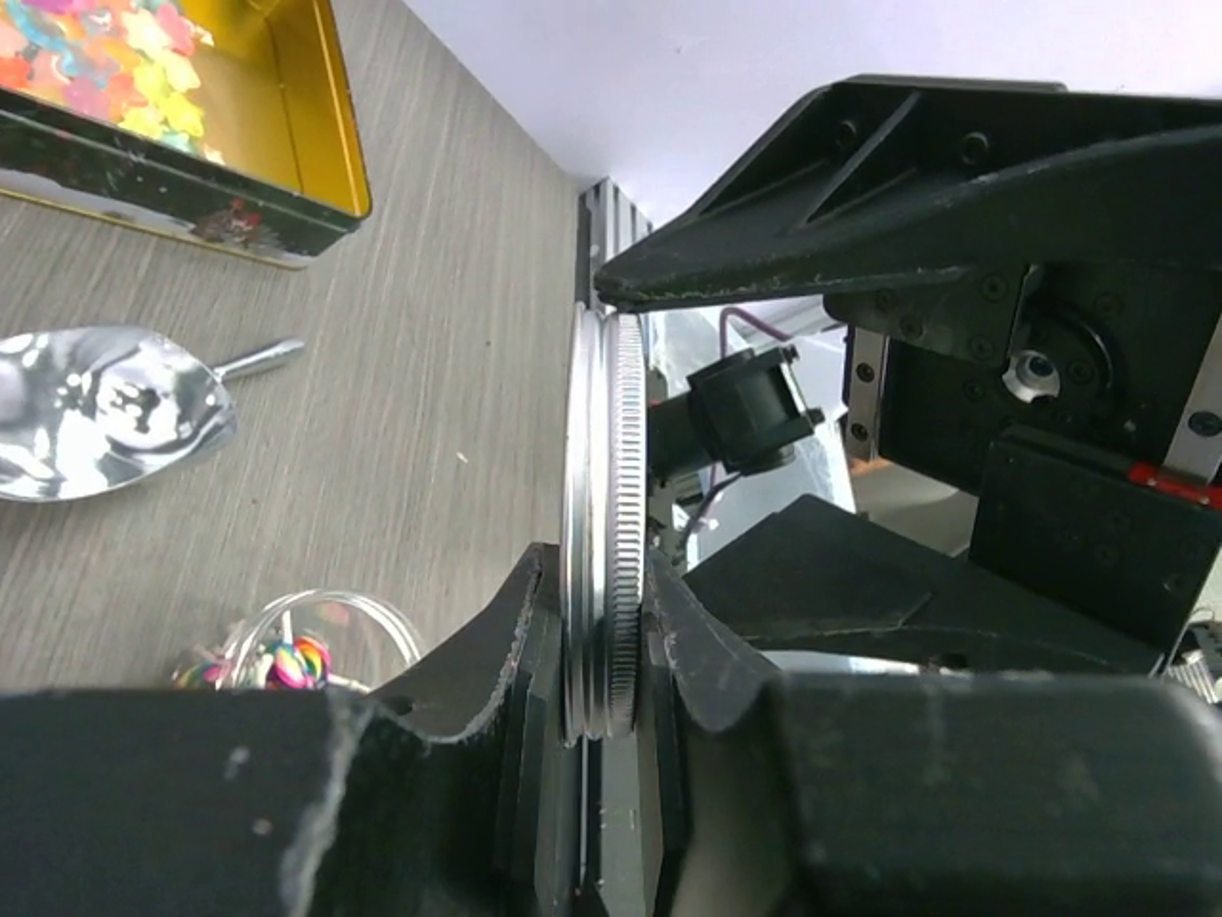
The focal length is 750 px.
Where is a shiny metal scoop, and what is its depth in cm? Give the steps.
Location: (107, 402)
Edges: (151, 333), (151, 472)
Size in pixels = 472 - 333 = 139 px
Actual size: about 5.3 cm
Depth = focal length * actual size / size in pixels = 750 * 5.3 / 139 = 28.6 cm
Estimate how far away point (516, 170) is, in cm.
61.8
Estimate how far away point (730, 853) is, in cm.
5.1
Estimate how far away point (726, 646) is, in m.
0.091
